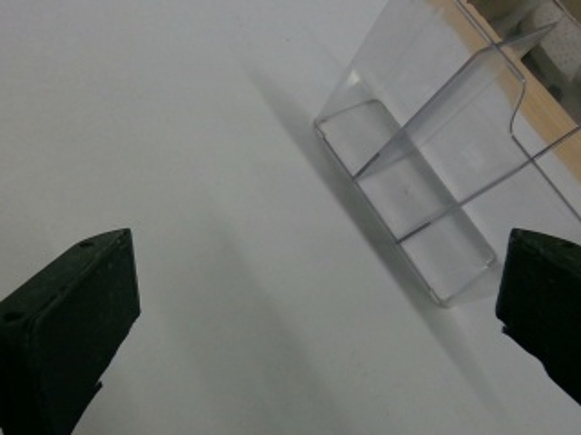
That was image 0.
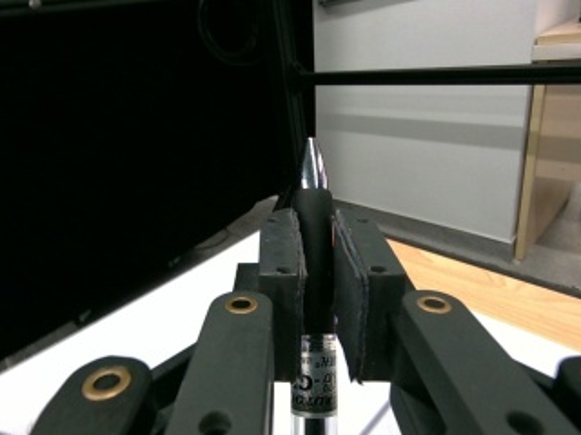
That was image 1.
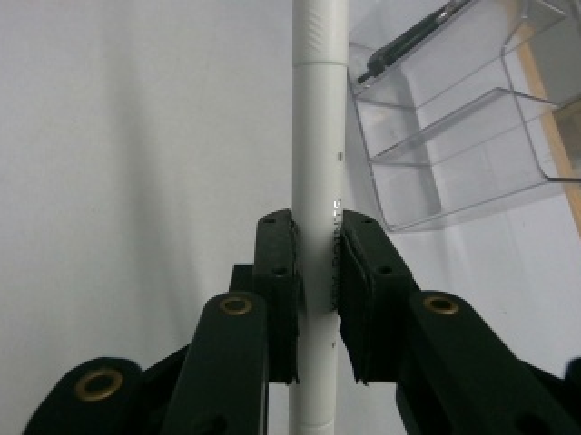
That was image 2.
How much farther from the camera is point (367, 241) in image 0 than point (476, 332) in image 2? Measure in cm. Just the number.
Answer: 14.7
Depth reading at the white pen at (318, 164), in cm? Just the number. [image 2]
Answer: 9.0
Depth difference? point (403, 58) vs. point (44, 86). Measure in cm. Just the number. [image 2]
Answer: 6.6
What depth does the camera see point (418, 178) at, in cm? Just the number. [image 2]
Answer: 21.6
